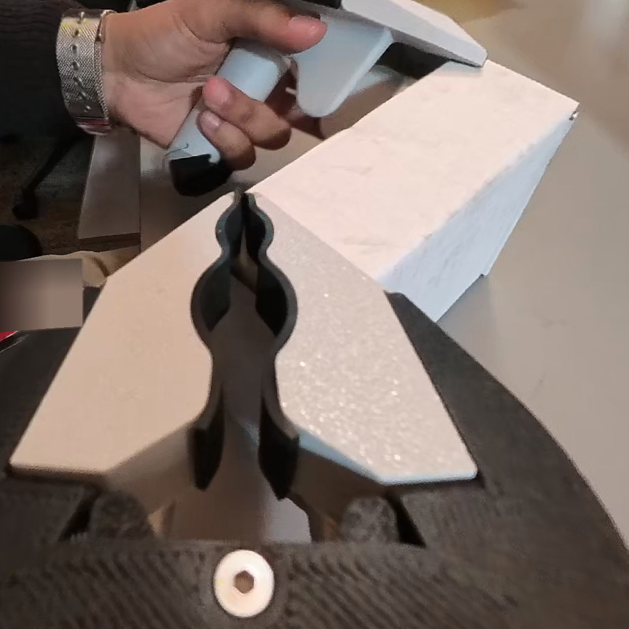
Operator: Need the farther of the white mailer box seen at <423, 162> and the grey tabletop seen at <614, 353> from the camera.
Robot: grey tabletop
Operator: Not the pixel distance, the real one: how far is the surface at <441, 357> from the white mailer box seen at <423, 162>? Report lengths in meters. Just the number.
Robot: 0.097
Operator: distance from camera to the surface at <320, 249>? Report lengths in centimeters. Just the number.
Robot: 10.8
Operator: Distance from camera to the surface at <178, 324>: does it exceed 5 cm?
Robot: yes
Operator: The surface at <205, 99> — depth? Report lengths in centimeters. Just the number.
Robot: 23.8
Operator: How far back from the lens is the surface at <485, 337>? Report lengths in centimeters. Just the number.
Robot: 26.3
